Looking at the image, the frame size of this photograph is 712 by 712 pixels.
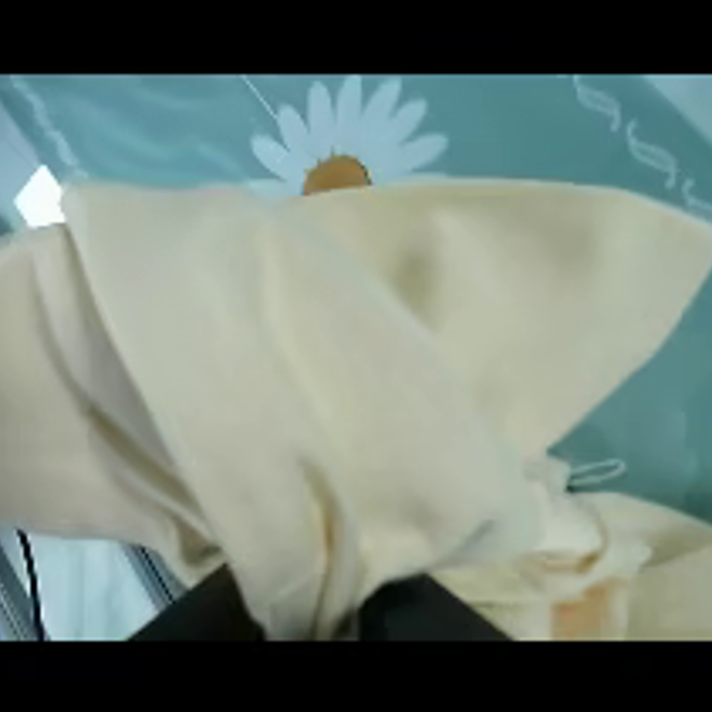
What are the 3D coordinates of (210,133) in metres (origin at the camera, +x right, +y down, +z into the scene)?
(-0.081, -0.124, 0.435)

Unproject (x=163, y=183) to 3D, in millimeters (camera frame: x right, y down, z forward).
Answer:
(-112, -100, 450)

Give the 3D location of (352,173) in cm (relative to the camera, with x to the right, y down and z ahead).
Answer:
(-0.2, -9.2, 39.7)

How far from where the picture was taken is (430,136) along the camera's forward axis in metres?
0.38

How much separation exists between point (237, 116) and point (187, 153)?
0.125 feet

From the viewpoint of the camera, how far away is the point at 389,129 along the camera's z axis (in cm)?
38.8

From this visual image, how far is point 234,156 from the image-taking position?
0.43 meters

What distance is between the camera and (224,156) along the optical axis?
0.43 m

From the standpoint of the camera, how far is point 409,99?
383 mm

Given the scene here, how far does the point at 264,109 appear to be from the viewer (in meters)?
0.42

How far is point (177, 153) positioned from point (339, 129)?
104 millimetres

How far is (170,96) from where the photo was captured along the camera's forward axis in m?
0.45

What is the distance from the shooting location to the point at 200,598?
0.14m

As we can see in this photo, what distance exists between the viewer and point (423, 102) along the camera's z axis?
0.38 metres
